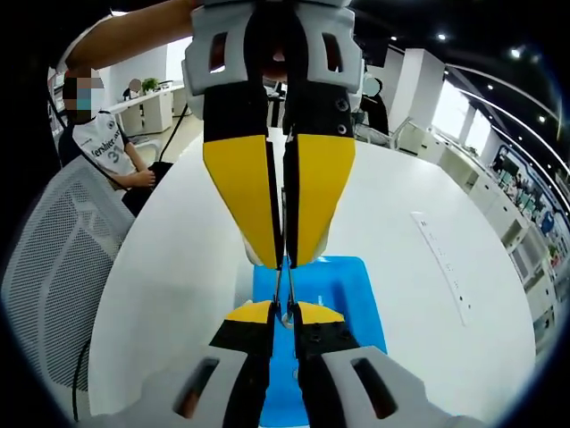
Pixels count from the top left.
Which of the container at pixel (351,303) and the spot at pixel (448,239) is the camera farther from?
the spot at pixel (448,239)
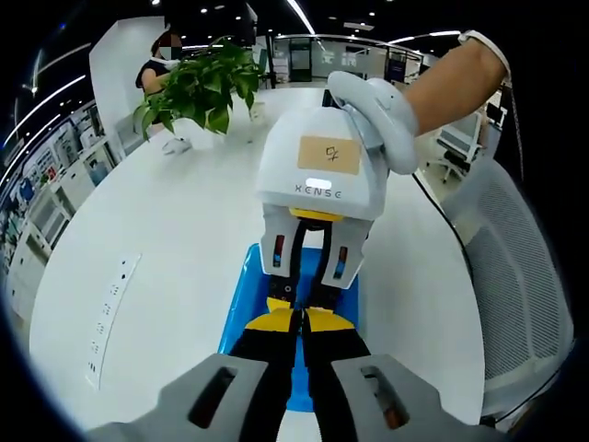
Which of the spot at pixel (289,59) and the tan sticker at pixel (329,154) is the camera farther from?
the spot at pixel (289,59)
